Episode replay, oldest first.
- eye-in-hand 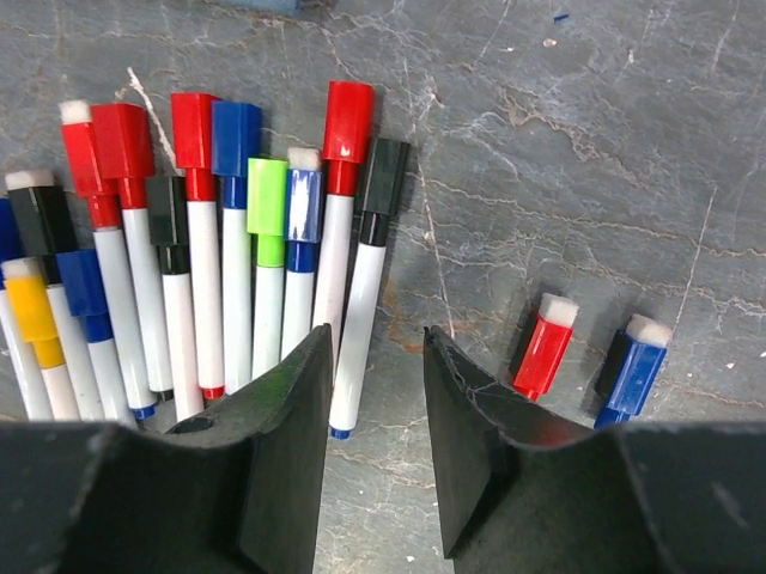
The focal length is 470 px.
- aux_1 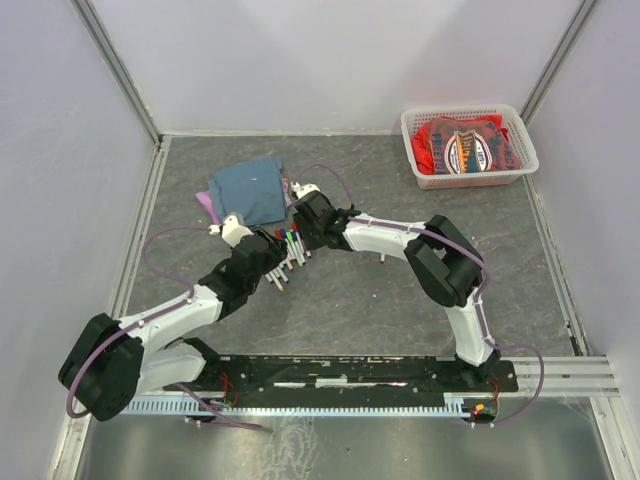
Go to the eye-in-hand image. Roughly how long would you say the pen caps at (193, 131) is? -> 0.9 in
